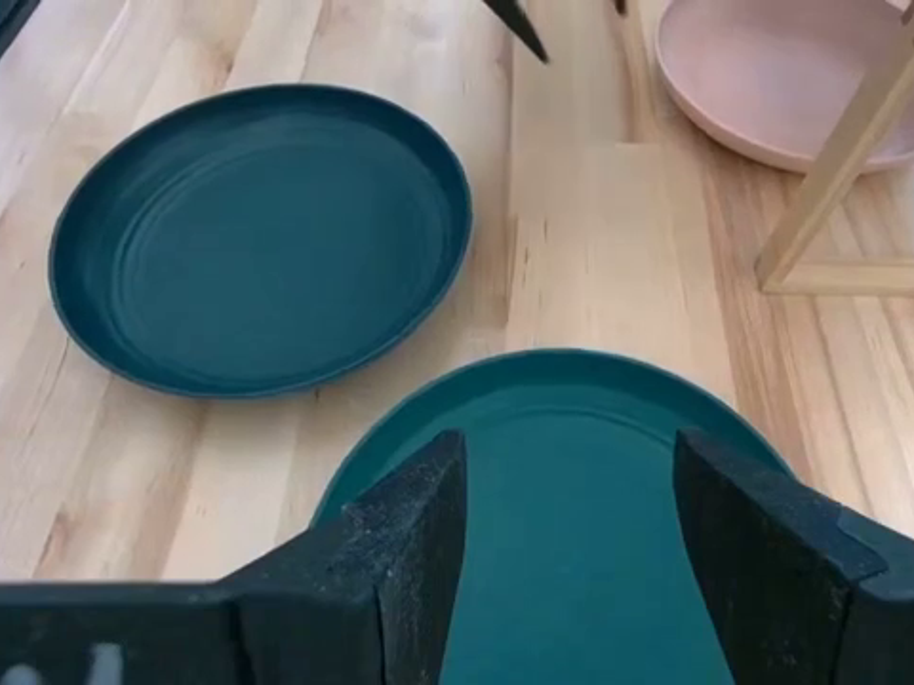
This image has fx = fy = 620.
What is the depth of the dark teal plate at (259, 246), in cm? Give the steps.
True size ≈ 19.4 cm
Edge pixels: (54, 240), (467, 240)
Size in pixels = 467 - 54 = 413 px
Depth = focal length * true size / size in pixels = 620 * 19.4 / 413 = 29.1 cm
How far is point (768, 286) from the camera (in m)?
0.325
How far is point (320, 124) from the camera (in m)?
0.355
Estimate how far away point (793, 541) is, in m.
0.069
